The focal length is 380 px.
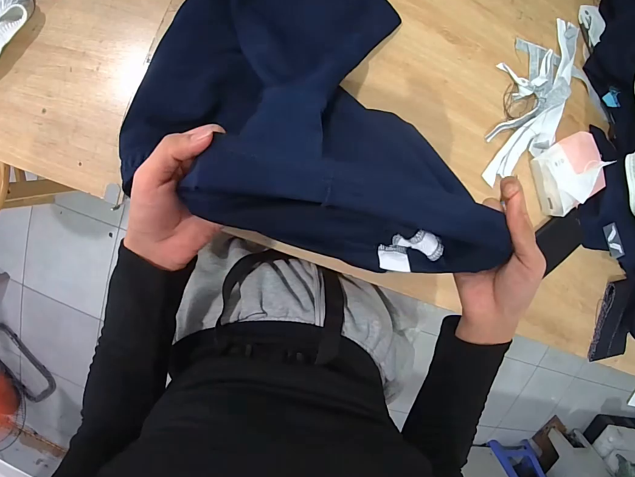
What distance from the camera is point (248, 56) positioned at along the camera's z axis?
37.3cm

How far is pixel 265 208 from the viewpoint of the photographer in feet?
0.990

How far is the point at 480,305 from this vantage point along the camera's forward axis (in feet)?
1.117

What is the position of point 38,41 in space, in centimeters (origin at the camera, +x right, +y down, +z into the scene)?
(-37.6, -28.4, 35.9)

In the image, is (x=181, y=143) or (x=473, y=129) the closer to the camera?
(x=181, y=143)

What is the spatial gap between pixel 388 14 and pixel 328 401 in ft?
1.478

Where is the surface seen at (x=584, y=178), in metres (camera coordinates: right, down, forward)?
(0.388, -0.089, 0.433)

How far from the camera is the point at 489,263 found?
329mm

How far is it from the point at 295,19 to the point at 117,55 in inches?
9.04

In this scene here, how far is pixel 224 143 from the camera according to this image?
26.2 centimetres

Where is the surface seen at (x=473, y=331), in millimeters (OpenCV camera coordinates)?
(161, 92, 349)

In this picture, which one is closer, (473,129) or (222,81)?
(222,81)

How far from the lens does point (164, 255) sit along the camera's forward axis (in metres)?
0.301

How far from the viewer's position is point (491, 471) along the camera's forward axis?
1472mm

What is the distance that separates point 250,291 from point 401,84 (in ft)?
1.041

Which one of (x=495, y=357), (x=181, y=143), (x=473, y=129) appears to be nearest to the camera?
(x=181, y=143)

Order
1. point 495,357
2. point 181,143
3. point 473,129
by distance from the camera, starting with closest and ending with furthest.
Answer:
point 181,143 → point 495,357 → point 473,129

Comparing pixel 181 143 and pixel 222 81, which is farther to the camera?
pixel 222 81

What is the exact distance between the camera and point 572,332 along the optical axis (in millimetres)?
580

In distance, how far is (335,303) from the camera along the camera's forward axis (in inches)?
16.84

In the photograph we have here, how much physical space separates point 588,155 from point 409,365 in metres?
0.424

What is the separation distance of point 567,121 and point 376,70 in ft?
1.110

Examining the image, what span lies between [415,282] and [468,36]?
35.9cm
